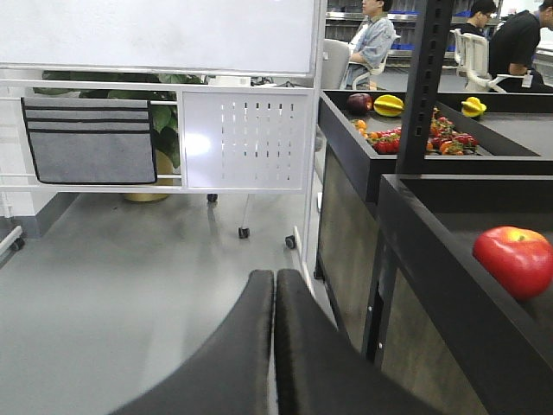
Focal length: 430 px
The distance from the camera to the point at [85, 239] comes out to 201 centimeters.
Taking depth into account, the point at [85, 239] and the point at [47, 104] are 80 centimeters apart.
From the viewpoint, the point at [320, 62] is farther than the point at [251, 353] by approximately 133 centimeters.
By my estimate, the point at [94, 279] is 173 centimeters from the camera.
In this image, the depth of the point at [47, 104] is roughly 140 centimeters.
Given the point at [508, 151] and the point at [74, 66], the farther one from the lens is the point at [74, 66].
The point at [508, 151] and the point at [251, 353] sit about 119 centimeters from each other.
